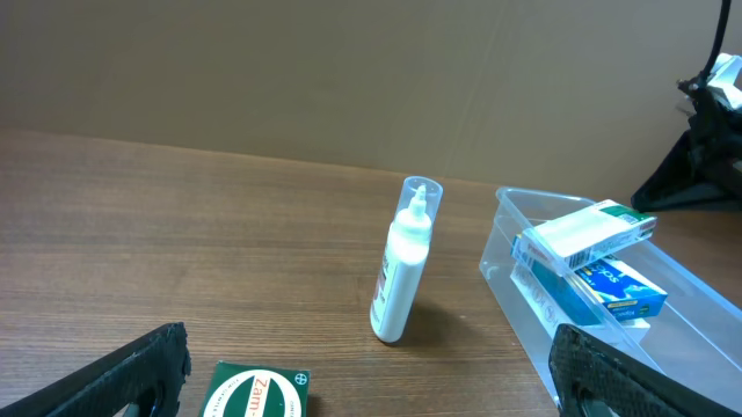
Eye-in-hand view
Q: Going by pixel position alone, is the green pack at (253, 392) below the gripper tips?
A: yes
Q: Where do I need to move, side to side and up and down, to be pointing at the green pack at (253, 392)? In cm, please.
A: left: 7.1 cm, down: 12.8 cm
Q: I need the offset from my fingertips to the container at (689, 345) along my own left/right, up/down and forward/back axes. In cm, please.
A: right: 26.5 cm, down: 16.6 cm, forward: 15.8 cm
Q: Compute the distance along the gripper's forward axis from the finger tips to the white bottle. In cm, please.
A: 17.0 cm
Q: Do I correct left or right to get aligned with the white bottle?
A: right
